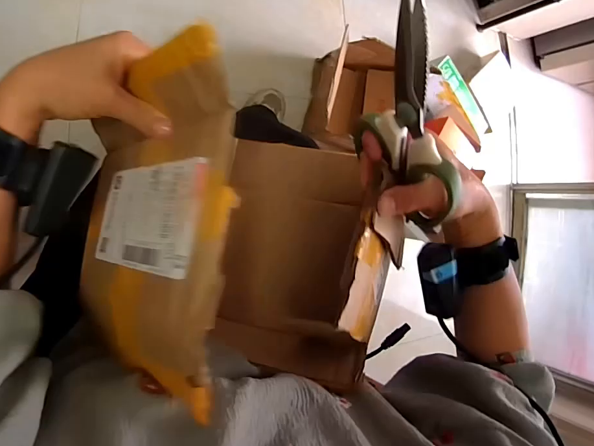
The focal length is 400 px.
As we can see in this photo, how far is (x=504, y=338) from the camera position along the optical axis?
0.313 m

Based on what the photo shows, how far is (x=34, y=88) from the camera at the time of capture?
19.9 cm

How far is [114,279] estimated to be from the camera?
0.897 ft

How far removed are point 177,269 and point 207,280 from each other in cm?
2.3

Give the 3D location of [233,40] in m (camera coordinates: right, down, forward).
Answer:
(-0.172, -0.523, 1.054)

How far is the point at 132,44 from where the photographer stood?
0.772ft

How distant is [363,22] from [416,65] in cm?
108.6

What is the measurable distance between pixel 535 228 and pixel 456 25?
2.826 feet

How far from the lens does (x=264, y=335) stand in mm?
346

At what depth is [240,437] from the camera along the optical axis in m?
0.207

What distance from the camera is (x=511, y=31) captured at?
1.489 m

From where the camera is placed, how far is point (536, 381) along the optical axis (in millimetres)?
297

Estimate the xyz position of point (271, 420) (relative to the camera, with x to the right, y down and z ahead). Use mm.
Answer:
(-13, 133, 245)

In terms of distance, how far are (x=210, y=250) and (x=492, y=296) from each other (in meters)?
0.246

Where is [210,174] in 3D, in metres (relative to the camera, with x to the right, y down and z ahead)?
(-0.051, -0.028, 0.230)

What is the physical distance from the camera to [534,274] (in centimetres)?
142.1
